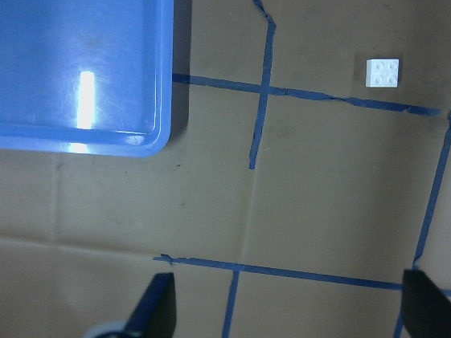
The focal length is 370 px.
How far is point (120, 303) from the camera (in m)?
0.509
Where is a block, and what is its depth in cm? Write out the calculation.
Position in the image: (381, 69)
Edges: (366, 73), (398, 73)
Size in pixels = 398 - 366 = 32 px
Real size ~ 3.6 cm
Distance from the camera = focal length * real size / size in pixels = 370 * 3.6 / 32 = 41.6 cm
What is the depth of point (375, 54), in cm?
44.6
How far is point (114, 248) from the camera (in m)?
0.492
